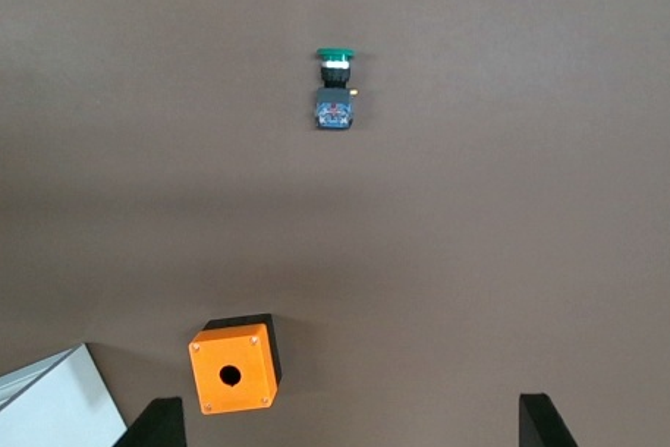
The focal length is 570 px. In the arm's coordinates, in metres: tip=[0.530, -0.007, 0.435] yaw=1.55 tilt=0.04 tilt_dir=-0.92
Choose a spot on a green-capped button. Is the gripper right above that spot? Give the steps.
Green-capped button: pixel (336, 93)
Where the gripper would land: (388, 196)
Offset right in the picture ≈ -0.050 m
Offset up in the picture ≈ 0.108 m
Picture right, in the arm's axes = (cos(yaw), sin(yaw)) = (cos(1.55), sin(1.55)) = (0.021, 1.000)
Picture up, in the arm's axes = (-sin(yaw), cos(yaw)) = (-1.000, 0.021)
Move = offset right · picture right + offset up · picture up = -0.050 · (0.021, 1.000) + 0.108 · (-1.000, 0.021) = (-0.109, -0.048) m
Target = tip + move = (0.530, -0.007) + (-0.109, -0.048) = (0.421, -0.055) m
Length of the move = √((-0.109)² + (-0.048)²) = 0.119 m
Lined up (within 0.02 m)? 0.119 ≥ 0.02, so no
